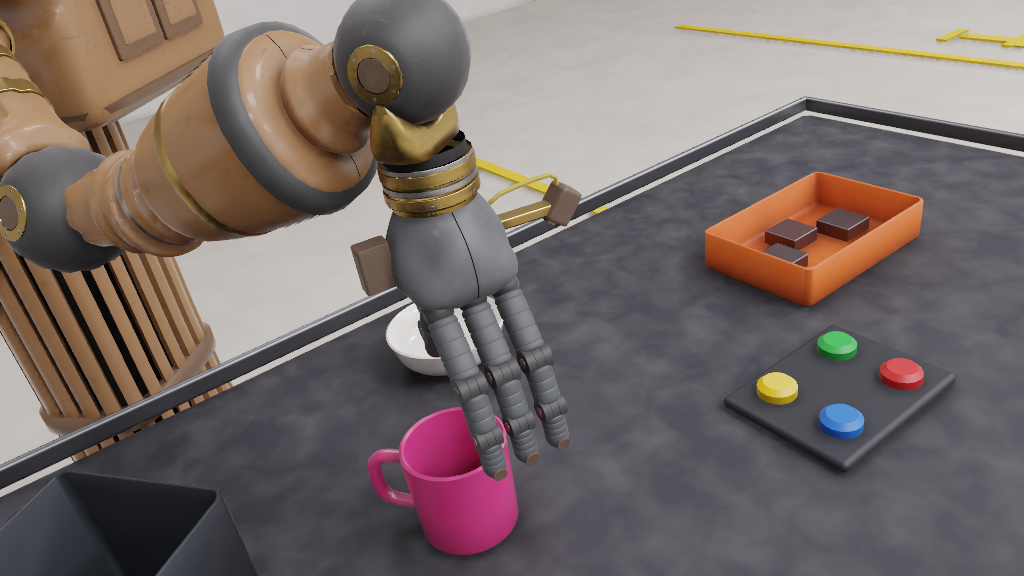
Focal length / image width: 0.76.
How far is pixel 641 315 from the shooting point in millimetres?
890

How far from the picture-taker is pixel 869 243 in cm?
87.9

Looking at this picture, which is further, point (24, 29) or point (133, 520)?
point (24, 29)

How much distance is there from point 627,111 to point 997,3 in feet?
8.92

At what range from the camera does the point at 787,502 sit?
62.7 centimetres

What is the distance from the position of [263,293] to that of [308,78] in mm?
2737

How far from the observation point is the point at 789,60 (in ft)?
15.13

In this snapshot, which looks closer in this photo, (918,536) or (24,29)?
(918,536)

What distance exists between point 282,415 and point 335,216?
2.86 m

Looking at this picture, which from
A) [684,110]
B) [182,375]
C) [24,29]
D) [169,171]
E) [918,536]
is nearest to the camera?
[169,171]

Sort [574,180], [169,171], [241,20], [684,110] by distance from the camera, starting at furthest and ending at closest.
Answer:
[241,20]
[684,110]
[574,180]
[169,171]

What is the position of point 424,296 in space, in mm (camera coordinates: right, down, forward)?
(-52, 5, 467)

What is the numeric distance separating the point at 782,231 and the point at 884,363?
0.916ft

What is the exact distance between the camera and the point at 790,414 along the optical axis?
2.285ft

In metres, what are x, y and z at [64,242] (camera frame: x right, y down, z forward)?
(-0.332, -0.034, 0.580)

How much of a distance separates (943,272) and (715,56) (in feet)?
14.28

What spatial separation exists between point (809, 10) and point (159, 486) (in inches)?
232.42

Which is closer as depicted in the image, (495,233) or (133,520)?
(495,233)

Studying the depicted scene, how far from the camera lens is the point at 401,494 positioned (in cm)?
66.0

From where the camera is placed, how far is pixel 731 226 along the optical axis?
0.96m

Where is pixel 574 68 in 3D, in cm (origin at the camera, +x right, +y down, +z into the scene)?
(41.1, -144.2, 514.8)

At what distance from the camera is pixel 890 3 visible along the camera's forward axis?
5.38 m

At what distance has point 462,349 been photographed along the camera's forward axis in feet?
1.55
